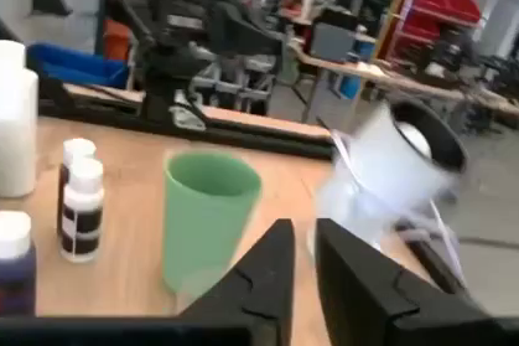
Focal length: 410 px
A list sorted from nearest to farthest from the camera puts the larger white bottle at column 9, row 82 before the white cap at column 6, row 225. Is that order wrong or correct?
wrong
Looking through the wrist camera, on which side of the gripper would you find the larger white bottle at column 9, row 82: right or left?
left
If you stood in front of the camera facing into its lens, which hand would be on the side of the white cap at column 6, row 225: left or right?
right
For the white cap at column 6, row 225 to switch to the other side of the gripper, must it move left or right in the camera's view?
right
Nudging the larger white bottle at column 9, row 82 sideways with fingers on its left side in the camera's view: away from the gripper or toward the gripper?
toward the gripper
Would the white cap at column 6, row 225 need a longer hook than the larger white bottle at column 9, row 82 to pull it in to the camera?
no
